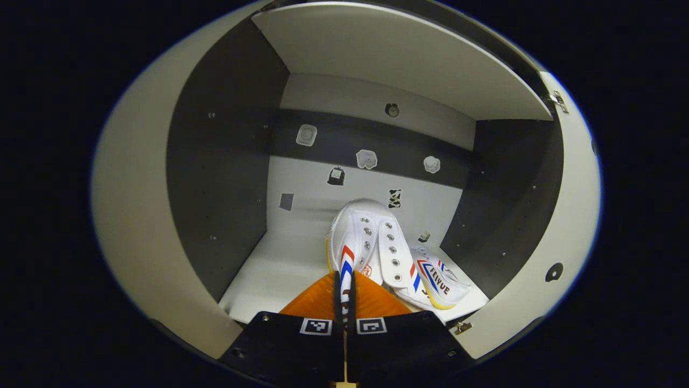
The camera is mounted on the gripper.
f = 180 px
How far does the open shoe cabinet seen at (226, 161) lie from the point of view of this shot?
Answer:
16.1 cm
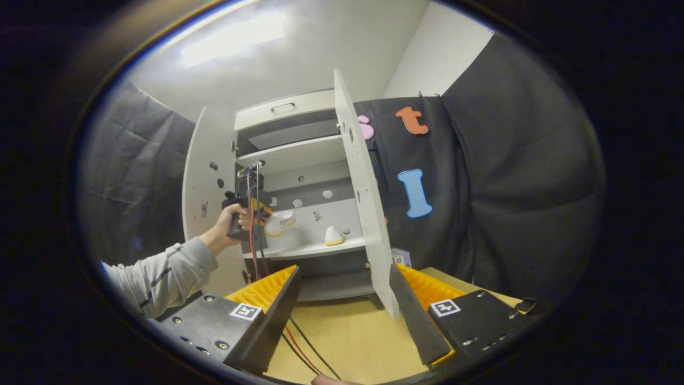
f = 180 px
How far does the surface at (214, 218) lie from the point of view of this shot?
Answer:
42.3 cm
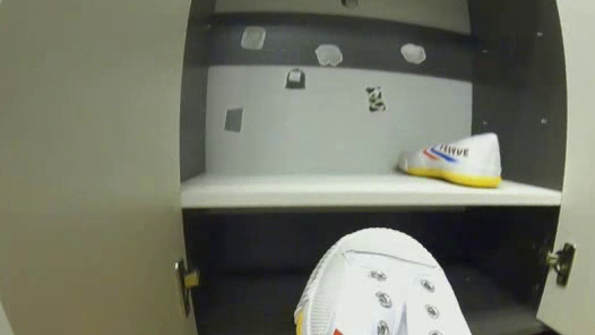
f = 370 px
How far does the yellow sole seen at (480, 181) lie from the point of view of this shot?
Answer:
37.9 cm
